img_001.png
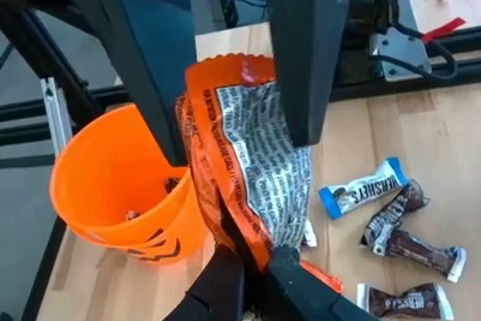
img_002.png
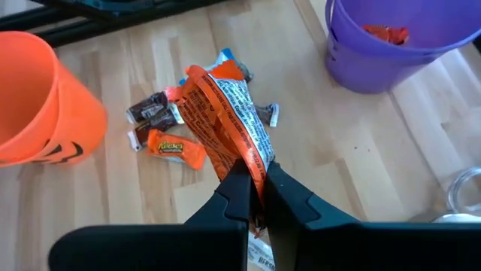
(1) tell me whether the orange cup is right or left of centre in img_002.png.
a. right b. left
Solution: b. left
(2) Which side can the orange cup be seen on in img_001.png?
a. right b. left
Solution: b. left
